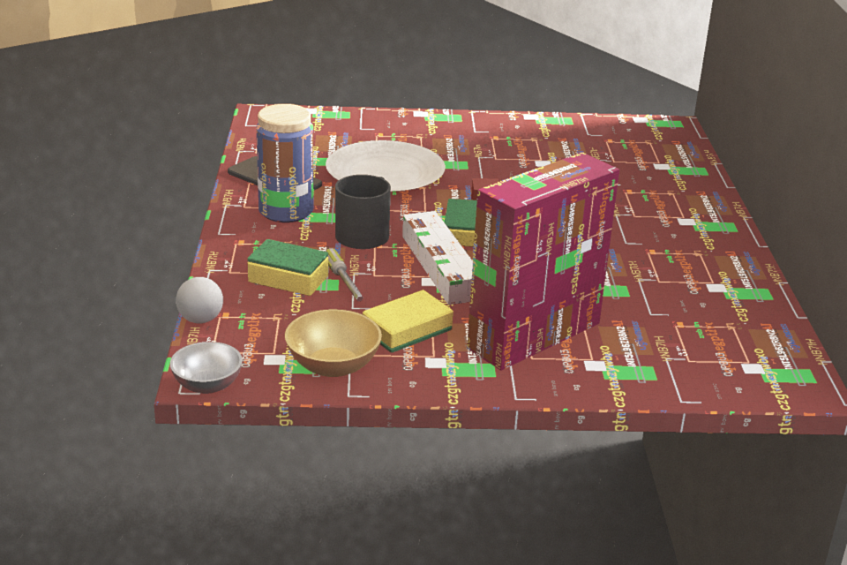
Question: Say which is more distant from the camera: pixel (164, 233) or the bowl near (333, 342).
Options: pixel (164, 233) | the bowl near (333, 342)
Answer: pixel (164, 233)

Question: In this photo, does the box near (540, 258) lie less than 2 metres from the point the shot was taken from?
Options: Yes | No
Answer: Yes

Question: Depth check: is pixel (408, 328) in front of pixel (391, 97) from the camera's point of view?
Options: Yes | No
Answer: Yes

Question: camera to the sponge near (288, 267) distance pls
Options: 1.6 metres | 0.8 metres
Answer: 1.6 metres

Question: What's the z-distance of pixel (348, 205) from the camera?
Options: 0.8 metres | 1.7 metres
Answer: 1.7 metres

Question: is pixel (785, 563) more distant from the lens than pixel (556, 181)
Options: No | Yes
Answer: Yes

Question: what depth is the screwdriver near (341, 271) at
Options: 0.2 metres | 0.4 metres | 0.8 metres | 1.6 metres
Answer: 1.6 metres

